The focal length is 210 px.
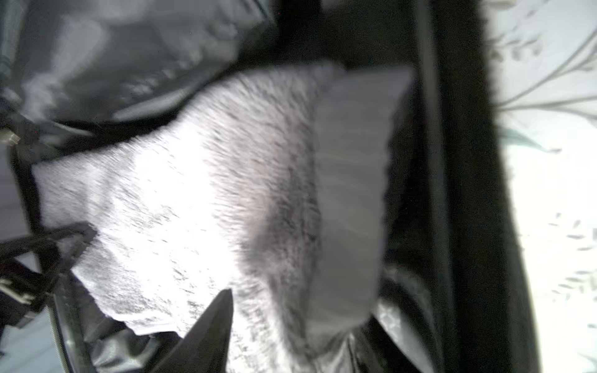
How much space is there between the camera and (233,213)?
0.355 feet

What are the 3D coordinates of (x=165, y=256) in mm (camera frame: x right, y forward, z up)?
(-110, 188, -63)

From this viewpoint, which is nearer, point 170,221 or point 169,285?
point 170,221

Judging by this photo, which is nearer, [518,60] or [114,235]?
[518,60]

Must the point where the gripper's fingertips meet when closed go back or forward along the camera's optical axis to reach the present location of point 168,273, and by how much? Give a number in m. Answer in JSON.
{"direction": "forward", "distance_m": 0.098}

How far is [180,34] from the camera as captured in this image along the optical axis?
0.107 m

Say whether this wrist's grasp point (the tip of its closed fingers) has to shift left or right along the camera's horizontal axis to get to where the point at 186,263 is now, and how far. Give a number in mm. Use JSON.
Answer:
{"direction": "left", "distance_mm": 82}

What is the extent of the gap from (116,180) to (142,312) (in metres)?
0.153

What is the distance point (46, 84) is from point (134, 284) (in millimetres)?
199

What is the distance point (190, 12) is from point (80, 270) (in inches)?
11.44

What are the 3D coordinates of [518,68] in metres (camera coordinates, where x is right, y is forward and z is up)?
(0.117, 0.106, 0.054)

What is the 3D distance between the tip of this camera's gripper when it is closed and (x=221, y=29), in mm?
130

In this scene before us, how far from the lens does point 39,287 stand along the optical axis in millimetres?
193

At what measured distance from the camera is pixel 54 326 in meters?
0.233

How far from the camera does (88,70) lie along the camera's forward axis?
0.415 feet

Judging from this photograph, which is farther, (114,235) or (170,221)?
(114,235)

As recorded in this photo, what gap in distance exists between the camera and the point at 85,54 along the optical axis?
116 mm

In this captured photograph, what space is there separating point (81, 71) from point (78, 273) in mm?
228

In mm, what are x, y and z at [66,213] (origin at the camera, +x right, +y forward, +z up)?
(-228, 215, -31)

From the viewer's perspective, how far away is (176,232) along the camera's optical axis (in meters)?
0.172

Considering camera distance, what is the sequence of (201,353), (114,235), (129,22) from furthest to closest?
(114,235) → (129,22) → (201,353)

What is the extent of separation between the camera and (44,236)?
196 millimetres

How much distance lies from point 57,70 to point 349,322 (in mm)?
209

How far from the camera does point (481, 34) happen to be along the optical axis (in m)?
0.110

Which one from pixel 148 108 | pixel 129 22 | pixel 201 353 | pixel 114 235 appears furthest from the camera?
pixel 114 235

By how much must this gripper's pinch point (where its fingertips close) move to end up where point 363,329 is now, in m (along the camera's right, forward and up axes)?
(0.029, -0.018, 0.000)

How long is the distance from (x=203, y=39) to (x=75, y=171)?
200mm
